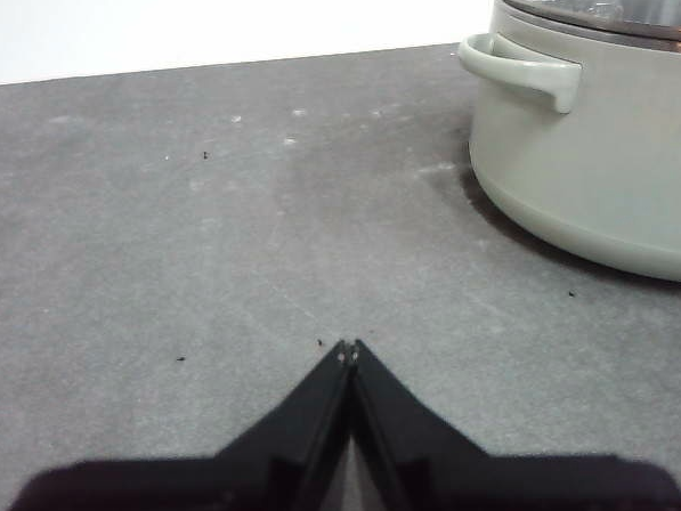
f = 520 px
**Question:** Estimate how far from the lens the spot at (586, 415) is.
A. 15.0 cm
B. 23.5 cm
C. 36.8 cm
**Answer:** B.

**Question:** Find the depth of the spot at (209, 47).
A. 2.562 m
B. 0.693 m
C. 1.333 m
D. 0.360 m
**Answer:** B.

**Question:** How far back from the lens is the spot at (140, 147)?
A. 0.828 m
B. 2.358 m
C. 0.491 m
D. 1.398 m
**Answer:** C.

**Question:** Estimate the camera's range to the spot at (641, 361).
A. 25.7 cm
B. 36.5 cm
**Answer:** A.

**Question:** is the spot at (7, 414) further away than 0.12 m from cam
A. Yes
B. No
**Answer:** A.

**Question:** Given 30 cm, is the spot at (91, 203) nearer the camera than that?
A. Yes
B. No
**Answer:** B.

